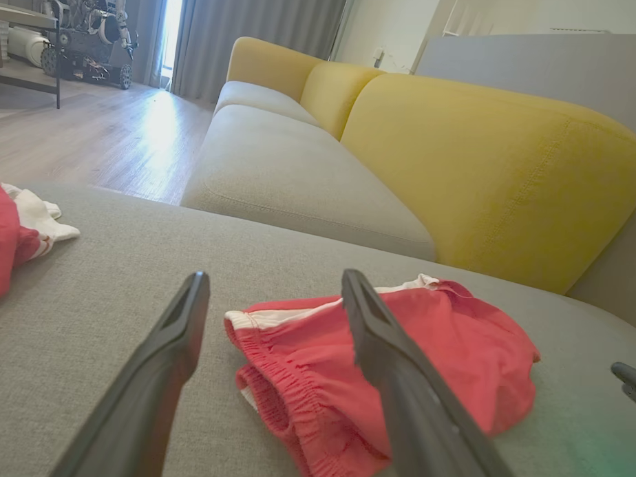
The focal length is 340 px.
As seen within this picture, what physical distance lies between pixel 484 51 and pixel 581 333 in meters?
1.247

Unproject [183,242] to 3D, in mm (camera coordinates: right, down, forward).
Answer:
(-148, 4, 354)

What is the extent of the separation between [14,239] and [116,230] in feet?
0.392

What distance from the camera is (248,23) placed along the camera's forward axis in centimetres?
318.8

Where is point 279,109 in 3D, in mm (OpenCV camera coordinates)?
(-207, -674, 1777)

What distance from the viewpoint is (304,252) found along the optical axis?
43.3 centimetres

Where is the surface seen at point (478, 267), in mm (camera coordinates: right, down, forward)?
(342, 64, 773)

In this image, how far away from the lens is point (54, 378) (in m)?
0.182

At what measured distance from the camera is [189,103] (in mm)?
3002

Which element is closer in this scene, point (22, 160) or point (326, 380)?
point (326, 380)

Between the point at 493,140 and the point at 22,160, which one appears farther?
the point at 22,160

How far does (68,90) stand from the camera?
213.6 cm

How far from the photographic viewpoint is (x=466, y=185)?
810mm

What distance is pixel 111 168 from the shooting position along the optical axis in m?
1.317

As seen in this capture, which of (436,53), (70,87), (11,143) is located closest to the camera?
(11,143)

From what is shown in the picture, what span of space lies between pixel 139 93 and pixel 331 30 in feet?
6.368

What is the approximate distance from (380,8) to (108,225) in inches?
105.79

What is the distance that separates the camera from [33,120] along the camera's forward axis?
58.37 inches

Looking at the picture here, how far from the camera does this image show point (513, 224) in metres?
0.726

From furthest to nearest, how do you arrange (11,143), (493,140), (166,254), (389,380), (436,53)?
(436,53) > (11,143) > (493,140) > (166,254) > (389,380)

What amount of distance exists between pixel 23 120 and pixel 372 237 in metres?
1.786

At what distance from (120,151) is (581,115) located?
5.418 ft

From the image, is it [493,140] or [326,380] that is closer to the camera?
[326,380]
